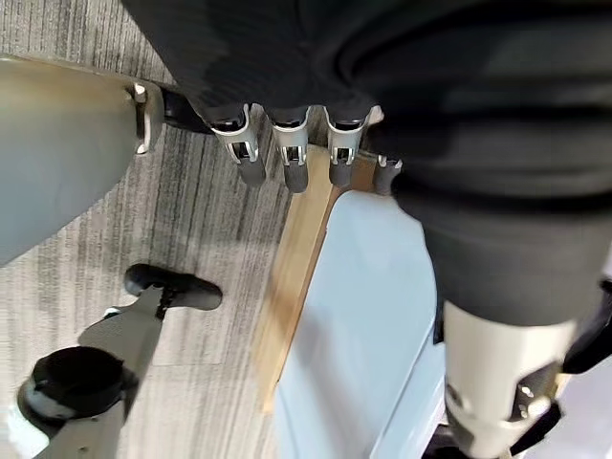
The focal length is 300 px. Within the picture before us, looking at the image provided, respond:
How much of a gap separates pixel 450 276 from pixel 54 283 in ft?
2.353

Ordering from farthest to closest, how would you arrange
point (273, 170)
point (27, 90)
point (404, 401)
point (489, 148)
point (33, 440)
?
point (273, 170) > point (33, 440) > point (404, 401) > point (27, 90) > point (489, 148)

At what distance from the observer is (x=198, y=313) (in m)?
0.649

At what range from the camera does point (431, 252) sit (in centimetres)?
7.2

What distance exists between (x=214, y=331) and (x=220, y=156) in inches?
14.99

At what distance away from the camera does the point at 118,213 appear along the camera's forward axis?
21.53 inches

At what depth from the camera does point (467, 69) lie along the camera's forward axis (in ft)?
0.149

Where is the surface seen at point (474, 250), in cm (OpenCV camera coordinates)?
(3.3, 0.1, 6.1)

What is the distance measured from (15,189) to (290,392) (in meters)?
0.416

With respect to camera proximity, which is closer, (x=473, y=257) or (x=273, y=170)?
(x=473, y=257)

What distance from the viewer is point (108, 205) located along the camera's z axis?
539 mm

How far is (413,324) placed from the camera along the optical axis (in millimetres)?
217

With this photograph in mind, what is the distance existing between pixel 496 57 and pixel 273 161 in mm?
564

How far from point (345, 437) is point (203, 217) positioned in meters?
0.457

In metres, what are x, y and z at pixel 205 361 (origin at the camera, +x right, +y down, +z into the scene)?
(-0.248, 0.267, 0.694)

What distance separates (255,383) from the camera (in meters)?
0.761

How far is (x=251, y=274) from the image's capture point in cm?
65.2

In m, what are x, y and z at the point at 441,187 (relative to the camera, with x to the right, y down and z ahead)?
(0.025, -0.012, 0.059)

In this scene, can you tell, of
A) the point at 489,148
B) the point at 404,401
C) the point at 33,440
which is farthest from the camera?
the point at 33,440

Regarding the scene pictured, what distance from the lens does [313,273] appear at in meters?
0.471

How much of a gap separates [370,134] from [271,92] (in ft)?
0.094

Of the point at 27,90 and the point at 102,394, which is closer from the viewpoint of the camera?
the point at 27,90

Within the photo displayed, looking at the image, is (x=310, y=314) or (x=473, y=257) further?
(x=310, y=314)
